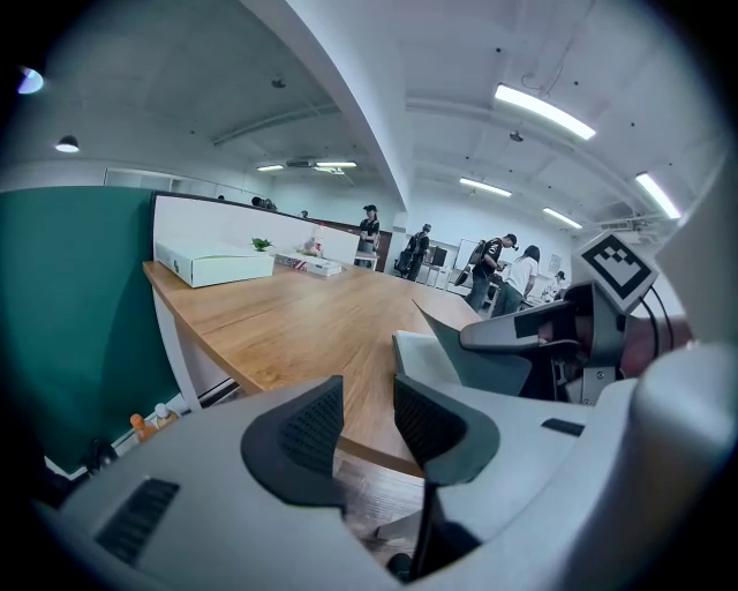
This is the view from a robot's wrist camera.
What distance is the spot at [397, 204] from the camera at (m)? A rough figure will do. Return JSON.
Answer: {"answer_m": 4.43}
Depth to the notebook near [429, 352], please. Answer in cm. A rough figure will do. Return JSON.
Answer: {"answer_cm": 26}
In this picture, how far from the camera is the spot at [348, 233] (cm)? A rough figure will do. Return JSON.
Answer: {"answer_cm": 161}
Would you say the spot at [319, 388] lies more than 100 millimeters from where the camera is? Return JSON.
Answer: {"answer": false}
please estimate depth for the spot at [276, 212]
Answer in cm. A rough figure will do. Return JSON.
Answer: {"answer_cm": 76}
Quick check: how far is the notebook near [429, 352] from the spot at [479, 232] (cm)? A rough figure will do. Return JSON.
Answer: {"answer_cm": 531}
